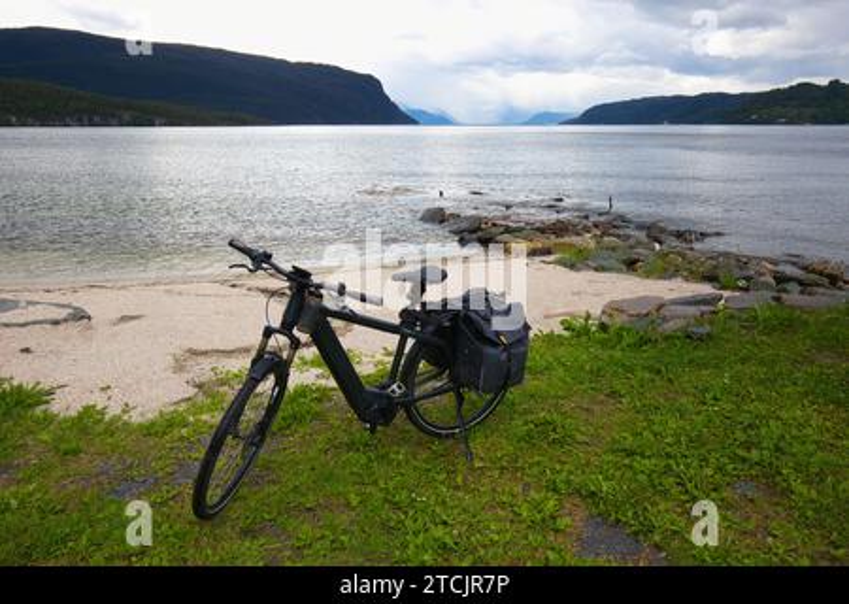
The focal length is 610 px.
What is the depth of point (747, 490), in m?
5.969
